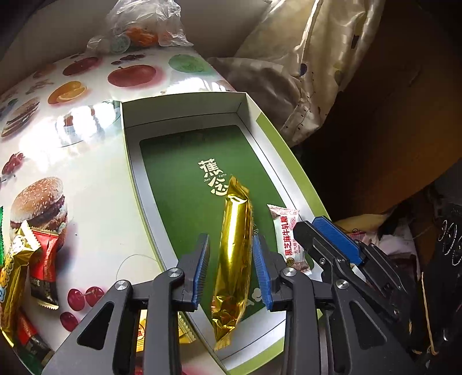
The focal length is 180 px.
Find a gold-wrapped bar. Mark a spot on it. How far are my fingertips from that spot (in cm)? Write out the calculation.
Where the fingertips would meet: pixel (229, 240), depth ≈ 13.1 cm
Gold-wrapped bar: pixel (234, 258), depth ≈ 11.6 cm
Forward = object depth − fingertip depth = 11.6 − 13.1 = -1.5 cm
Right of the fingertips ≈ 0.4 cm
Down from the fingertips ≈ 1.0 cm
Total distance = √(forward² + right² + down²) = √((-1.5)² + 0.4² + 1.0²) = 1.8 cm
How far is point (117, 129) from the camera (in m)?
0.156
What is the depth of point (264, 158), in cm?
20.0
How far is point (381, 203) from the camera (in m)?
0.612
